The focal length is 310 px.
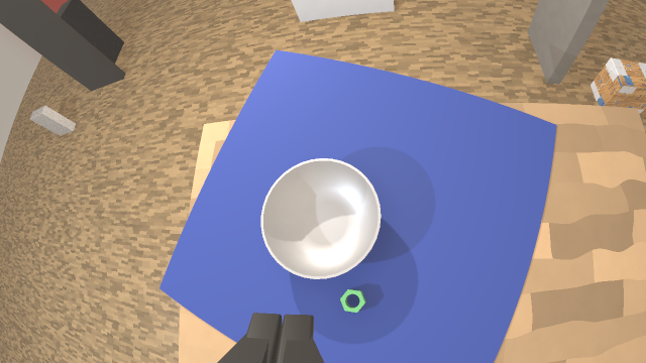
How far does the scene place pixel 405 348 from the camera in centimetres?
32.4

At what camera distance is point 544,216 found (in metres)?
0.329

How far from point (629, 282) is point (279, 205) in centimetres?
49.9

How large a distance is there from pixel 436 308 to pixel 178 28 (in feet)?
8.204

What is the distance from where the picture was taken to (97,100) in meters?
2.067

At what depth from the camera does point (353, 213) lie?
385 millimetres

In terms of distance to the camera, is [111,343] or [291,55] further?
[111,343]

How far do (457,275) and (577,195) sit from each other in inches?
8.01

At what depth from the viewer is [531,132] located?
0.362 metres

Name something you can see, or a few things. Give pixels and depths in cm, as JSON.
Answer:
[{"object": "bowl", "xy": [320, 218], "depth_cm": 39.4}, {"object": "nut", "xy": [347, 306], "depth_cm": 34.4}]

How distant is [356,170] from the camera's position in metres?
0.362

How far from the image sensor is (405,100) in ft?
1.380

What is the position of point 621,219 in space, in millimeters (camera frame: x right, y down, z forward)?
(412, 52, 293)

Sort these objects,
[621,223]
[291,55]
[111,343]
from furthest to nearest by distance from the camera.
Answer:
[111,343], [291,55], [621,223]

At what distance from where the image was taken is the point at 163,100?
1.815 meters

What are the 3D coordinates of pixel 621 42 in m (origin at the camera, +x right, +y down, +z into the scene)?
(1.872, -0.871, 1.195)

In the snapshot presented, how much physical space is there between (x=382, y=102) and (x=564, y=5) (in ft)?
4.115

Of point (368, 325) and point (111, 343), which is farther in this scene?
point (111, 343)
